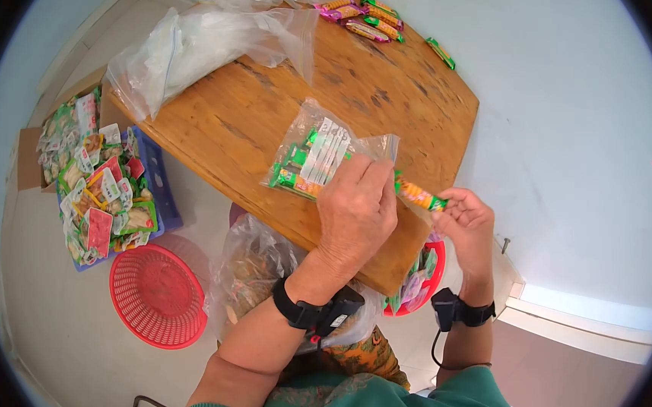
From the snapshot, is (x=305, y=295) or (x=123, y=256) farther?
(x=123, y=256)

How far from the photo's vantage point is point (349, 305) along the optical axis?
26.3 centimetres

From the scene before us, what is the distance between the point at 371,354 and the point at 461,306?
169 mm

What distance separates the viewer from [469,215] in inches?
10.90

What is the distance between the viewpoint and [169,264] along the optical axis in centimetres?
65.4

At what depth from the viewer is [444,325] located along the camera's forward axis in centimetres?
30.0

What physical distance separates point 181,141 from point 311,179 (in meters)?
0.182

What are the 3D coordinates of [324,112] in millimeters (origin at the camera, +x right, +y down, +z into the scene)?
(-2, -115, 283)

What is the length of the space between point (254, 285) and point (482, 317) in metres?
0.331

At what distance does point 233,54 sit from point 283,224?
24.4 centimetres

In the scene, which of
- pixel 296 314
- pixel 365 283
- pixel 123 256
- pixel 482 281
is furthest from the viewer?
pixel 123 256

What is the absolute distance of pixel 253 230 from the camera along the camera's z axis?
0.347m

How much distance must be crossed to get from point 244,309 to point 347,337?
0.509ft

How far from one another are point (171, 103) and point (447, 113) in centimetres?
47.7

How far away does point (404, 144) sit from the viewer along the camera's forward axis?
0.353 metres

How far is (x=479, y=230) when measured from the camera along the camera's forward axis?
0.822ft

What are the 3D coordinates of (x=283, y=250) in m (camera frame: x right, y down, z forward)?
(-0.058, 0.065, 0.315)

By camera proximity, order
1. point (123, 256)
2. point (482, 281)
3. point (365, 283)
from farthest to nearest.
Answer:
1. point (123, 256)
2. point (365, 283)
3. point (482, 281)

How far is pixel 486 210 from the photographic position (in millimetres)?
248

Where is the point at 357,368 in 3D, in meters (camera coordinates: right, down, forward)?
(0.055, 0.288, 0.330)

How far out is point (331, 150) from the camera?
0.282 metres

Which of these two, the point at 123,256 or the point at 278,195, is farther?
the point at 123,256
